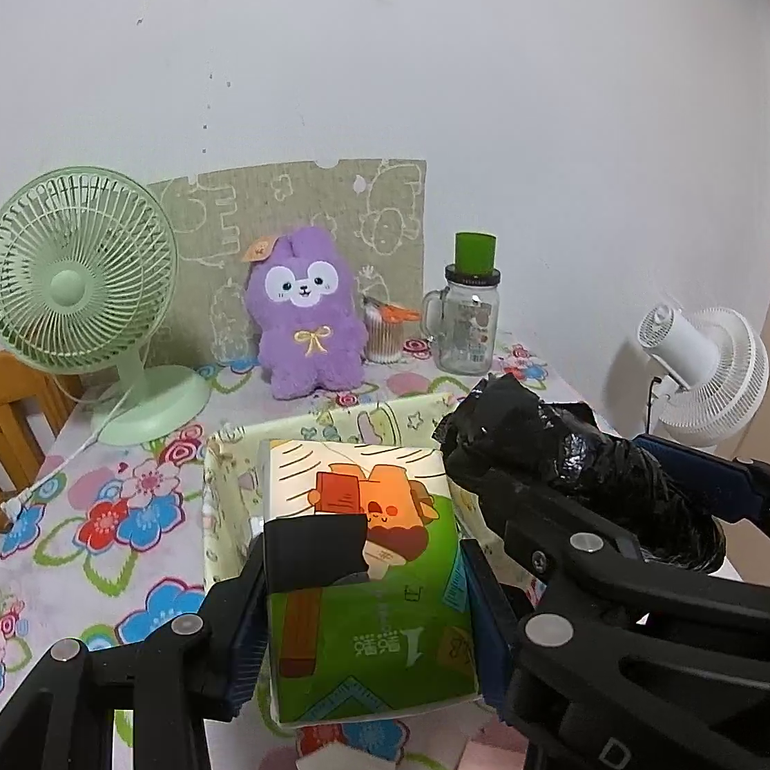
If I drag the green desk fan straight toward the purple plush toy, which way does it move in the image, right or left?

right

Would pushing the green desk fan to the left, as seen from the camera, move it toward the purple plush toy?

no

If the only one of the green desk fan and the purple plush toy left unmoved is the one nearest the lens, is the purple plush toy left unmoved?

no

